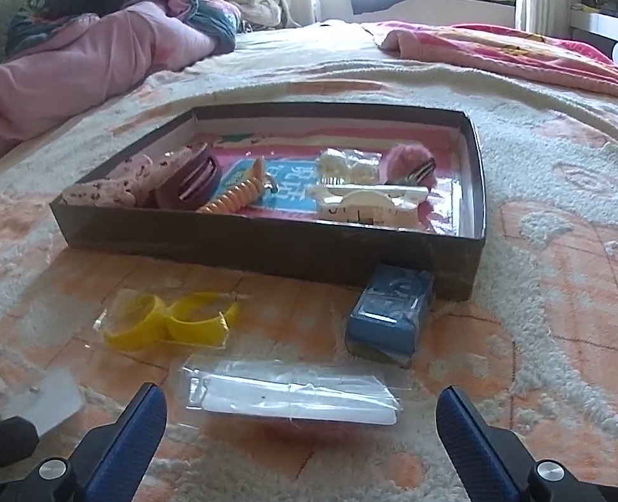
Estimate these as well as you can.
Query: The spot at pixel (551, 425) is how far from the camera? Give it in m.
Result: Somewhere near 0.12 m.
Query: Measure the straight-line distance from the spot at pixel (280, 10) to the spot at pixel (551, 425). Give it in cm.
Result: They're about 248 cm apart.
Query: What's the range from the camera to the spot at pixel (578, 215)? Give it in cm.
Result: The depth is 24 cm.
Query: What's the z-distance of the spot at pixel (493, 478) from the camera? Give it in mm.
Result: Approximately 69 mm.
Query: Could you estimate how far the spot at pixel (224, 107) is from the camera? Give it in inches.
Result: 16 in from the camera.
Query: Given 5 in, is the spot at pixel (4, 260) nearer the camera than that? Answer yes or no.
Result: no
